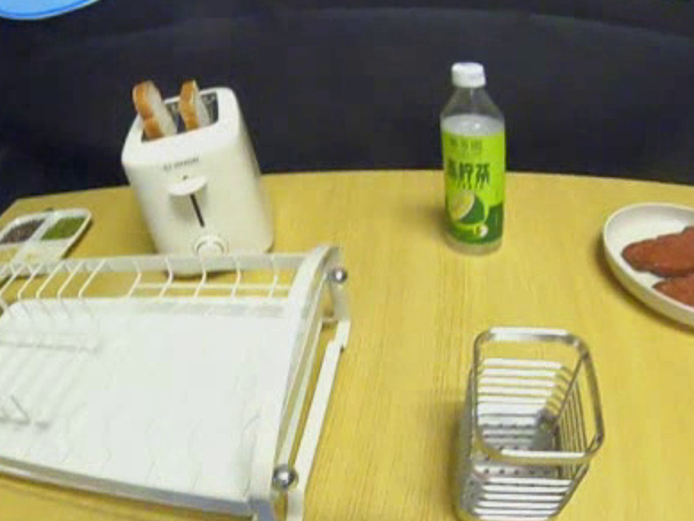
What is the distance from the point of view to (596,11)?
70.4cm

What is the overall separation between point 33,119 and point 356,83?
0.51 metres

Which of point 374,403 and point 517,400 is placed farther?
point 374,403

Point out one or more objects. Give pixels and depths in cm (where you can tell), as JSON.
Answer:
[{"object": "green-labelled bottle", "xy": [473, 160], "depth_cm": 55.1}, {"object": "white wire dish rack", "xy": [102, 375]}, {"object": "white toaster", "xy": [197, 178], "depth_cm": 54.7}, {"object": "small metal basket", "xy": [528, 428], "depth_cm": 39.5}]

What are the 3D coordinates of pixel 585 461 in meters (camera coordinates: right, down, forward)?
(0.134, 0.111, 0.279)

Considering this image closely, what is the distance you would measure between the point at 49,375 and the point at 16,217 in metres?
0.42

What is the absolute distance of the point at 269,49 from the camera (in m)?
0.78

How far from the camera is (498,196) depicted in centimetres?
57.8

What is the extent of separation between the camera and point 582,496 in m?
0.35

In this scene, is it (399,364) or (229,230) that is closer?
(399,364)

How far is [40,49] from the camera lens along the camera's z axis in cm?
75.9

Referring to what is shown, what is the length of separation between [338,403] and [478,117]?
0.33 meters

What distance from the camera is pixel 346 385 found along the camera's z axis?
47.0 centimetres

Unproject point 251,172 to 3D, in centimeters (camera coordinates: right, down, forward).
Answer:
(-9.2, -10.3, 58.6)

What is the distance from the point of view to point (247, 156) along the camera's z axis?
58.2 centimetres

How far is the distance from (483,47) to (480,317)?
18.32 inches

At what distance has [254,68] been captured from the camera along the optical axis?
0.79m

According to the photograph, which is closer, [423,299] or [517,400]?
[517,400]
